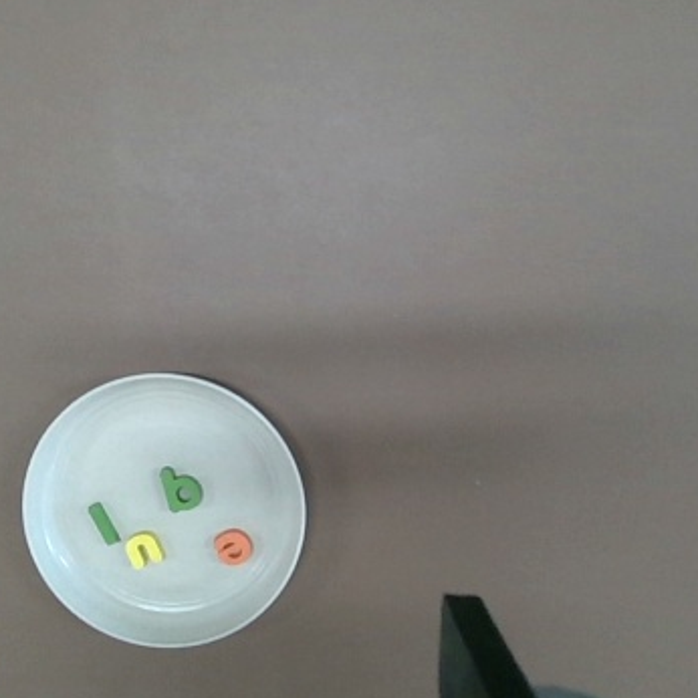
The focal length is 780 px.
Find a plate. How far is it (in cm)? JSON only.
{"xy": [164, 495], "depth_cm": 56.2}
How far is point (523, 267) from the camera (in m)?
0.532
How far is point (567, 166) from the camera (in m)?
0.523
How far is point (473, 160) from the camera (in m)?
0.526
